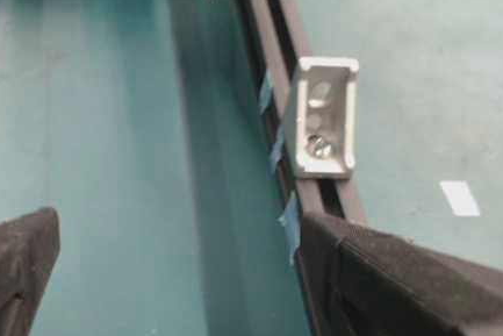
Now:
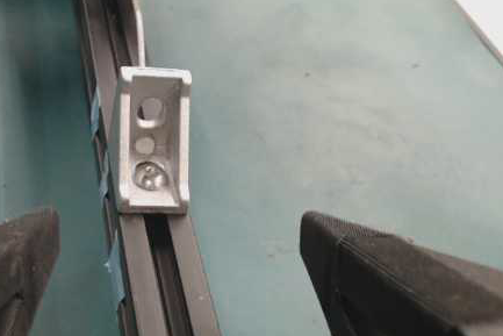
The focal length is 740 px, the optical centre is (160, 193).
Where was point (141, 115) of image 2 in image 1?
[311, 96]
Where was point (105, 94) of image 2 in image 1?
[274, 76]
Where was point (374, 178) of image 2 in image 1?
out of view
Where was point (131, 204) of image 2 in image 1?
[306, 170]
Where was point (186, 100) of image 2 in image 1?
[352, 85]
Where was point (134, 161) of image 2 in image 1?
[305, 134]
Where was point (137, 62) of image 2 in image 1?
[298, 46]
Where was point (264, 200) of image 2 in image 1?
[405, 165]
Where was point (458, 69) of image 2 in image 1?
out of view
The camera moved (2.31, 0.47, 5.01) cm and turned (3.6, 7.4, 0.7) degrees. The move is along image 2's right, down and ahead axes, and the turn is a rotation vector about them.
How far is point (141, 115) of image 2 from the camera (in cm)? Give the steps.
In image 1: (311, 96)
Lens distortion: small
Without the rotation = (311, 96) rotated by (-3.6, -7.4, -0.7) degrees = (212, 143)
Parallax in x = 212 - 141 = 71 px
Pixels from centre = 212 - 160 = 52 px
Depth = (focal length * move right - pixels from centre * move ahead) / parallax = (740 * 2.31 - 52 * 5.01) / 71 = (1709.4 - 260.52) / 71 = 1448.88 / 71 = 20.4 cm
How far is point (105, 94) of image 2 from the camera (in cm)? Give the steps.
In image 1: (274, 76)
Lens distortion: small
Without the rotation = (274, 76) rotated by (-3.6, -7.4, -0.7) degrees = (176, 124)
Parallax in x = 176 - 105 = 71 px
Pixels from centre = 176 - 160 = 16 px
Depth = (focal length * move right - pixels from centre * move ahead) / parallax = (740 * 2.31 - 16 * 5.01) / 71 = (1709.4 - 80.16) / 71 = 1629.24 / 71 = 22.9 cm
